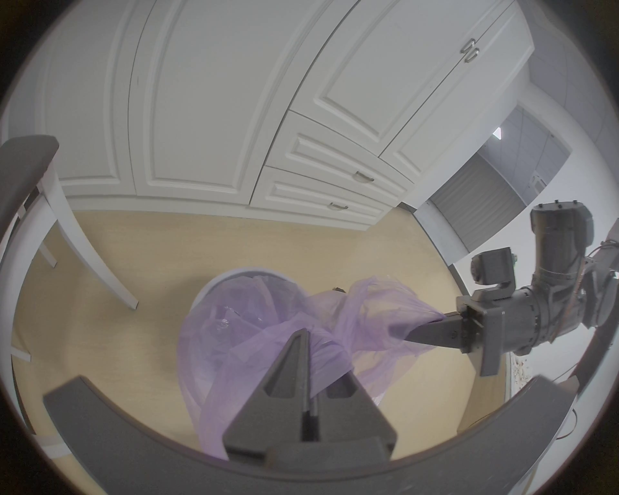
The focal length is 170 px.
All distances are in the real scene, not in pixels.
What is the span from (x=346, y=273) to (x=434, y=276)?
122.3 centimetres

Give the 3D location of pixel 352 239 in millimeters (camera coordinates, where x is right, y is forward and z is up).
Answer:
(256, 977, 52)

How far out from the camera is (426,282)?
46.93 inches

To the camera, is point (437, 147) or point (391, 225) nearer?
point (437, 147)

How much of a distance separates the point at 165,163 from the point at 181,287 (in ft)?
1.18

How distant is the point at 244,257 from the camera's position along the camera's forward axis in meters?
0.57

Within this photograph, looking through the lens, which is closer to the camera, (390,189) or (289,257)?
(289,257)

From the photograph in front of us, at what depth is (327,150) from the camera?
1.639ft

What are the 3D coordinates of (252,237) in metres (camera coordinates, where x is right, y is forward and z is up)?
(-0.222, 0.636, 0.042)

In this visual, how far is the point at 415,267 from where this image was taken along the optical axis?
1.23 metres

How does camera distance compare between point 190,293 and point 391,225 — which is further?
point 391,225

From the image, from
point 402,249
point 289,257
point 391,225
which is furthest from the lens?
point 391,225

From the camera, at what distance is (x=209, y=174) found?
442 millimetres

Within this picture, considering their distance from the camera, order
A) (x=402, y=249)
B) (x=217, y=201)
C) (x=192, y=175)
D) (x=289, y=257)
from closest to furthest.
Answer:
(x=192, y=175), (x=217, y=201), (x=289, y=257), (x=402, y=249)

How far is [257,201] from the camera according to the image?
1.975ft

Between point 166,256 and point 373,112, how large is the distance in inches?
31.16

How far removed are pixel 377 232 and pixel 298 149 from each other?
3.125ft

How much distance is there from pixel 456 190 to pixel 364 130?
672.5cm

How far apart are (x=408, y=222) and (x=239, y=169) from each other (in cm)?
204.6

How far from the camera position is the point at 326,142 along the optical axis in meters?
0.47

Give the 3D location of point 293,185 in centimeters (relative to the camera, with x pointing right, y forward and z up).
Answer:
(-5.7, 59.3, 23.3)

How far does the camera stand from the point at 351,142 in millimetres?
494

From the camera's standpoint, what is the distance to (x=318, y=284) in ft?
2.17
